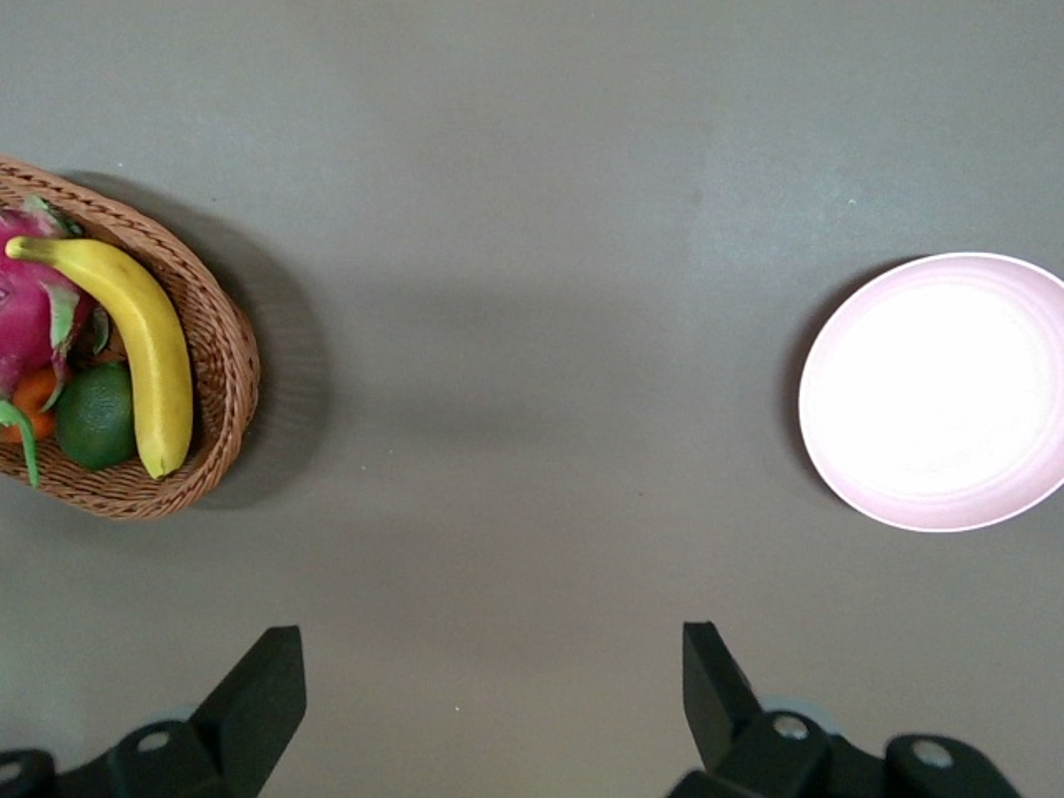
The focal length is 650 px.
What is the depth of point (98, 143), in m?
0.52
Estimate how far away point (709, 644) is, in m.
0.13
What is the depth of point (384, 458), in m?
0.54
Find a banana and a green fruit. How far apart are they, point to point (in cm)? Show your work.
Banana: pixel (97, 266), depth ≈ 46.4 cm
Green fruit: pixel (93, 408), depth ≈ 48.8 cm
Offset across the image ≈ 10.5 cm
Depth offset = 48.8 - 46.4 = 2.4 cm
Total distance = √(offset across the image² + depth offset²) = √(10.5² + 2.4²) = 10.8 cm
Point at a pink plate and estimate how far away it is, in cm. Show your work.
Location: (933, 389)
Edge pixels: (931, 256), (931, 531)
Size in pixels = 531 - 256 = 275 px
True size ≈ 19.6 cm
Depth = focal length × true size / size in pixels = 650 × 19.6 / 275 = 46.3 cm
